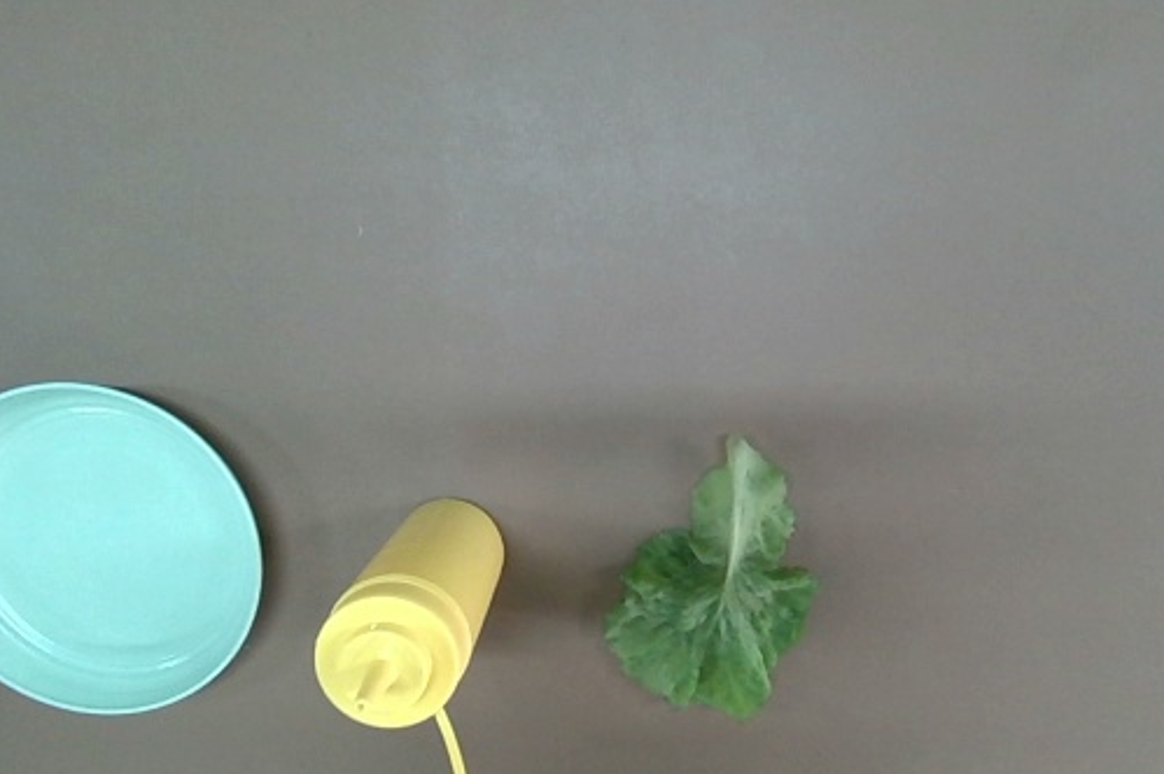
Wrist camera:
**As a diptych made by cutting this image in two, which panel omits the mint green plate located at (82,537), left or right?
Options: left | right**
right

**If I exchange the positions of the leaf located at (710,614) and the yellow squeeze bottle located at (395,644), which way does the leaf travel in this photo, left or right?
Options: right | left**
left

**From the camera's angle, does the leaf head right if it's pushed at the yellow squeeze bottle located at (395,644)?
Options: no | yes**
no

